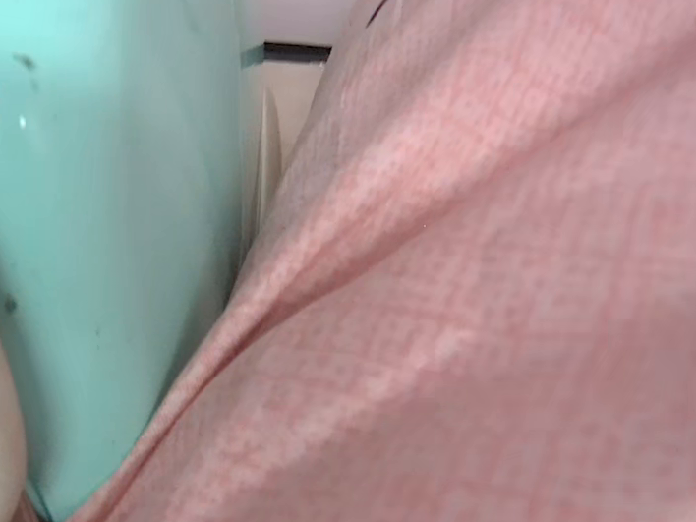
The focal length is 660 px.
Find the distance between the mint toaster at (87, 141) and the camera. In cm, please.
7.0 centimetres.

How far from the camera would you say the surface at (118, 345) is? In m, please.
0.082 metres.

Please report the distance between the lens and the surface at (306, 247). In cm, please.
9.9 centimetres.

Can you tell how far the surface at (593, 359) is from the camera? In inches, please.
3.1 inches.

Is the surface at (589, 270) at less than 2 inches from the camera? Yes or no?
No.

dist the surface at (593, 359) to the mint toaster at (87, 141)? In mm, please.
58 millimetres.

